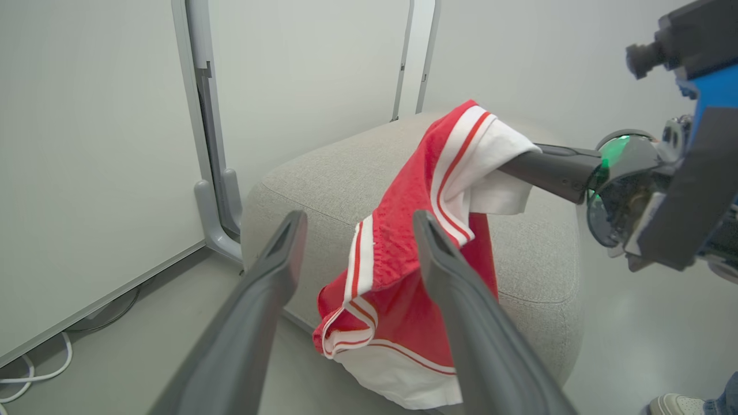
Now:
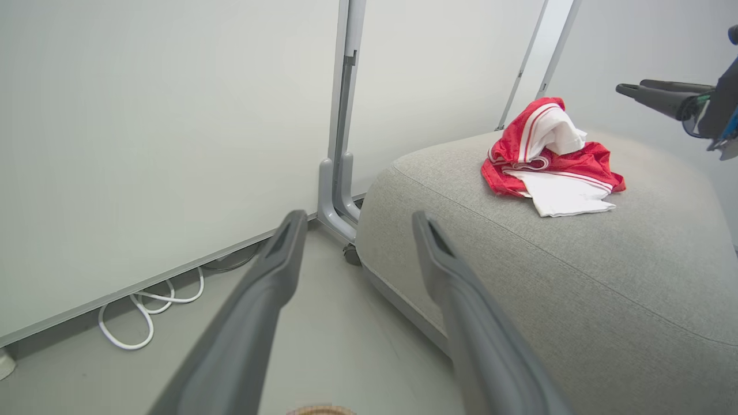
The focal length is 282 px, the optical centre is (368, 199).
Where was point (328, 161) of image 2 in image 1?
[204, 183]
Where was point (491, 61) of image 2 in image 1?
[370, 58]
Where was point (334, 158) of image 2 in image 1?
[212, 177]
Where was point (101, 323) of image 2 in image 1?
out of view
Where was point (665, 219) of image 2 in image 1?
hidden
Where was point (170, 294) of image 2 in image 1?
[29, 372]
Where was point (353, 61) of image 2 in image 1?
[208, 73]
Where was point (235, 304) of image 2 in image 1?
on the gripper
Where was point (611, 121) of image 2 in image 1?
[483, 104]
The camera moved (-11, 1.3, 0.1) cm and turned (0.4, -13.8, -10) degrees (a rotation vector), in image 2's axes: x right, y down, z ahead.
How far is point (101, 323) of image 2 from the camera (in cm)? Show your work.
In image 1: out of view, so can't triangulate
Depth by eye ≈ 52.7 cm
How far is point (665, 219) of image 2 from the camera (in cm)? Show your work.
In image 1: hidden, so can't triangulate
Depth by eye ≈ 40.0 cm
